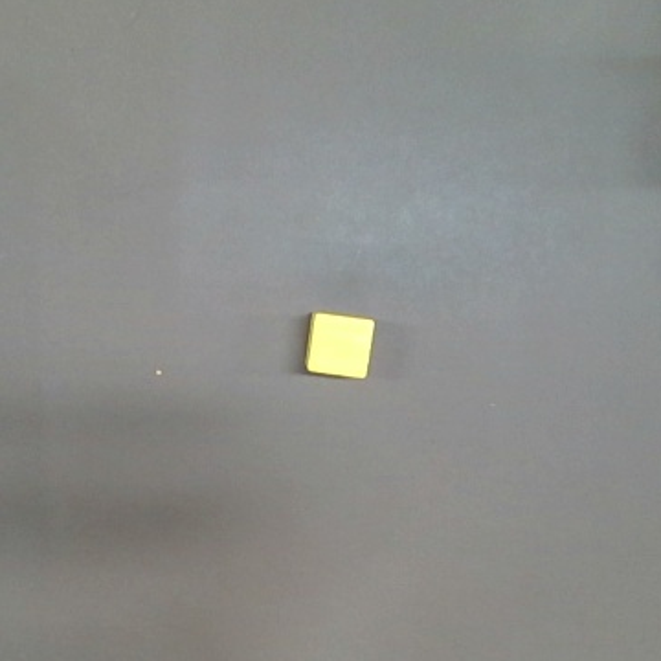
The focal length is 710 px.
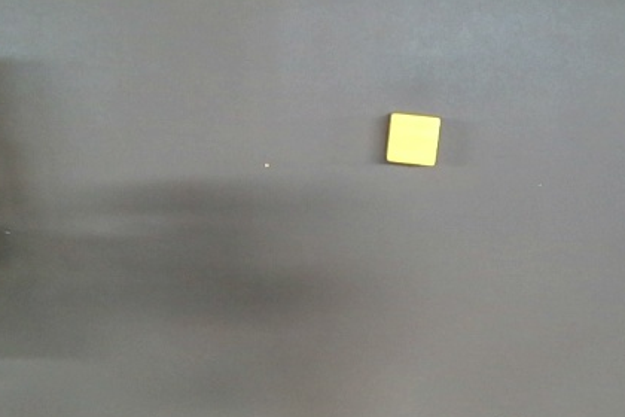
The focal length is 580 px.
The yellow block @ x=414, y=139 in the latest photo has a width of 0.056 m.
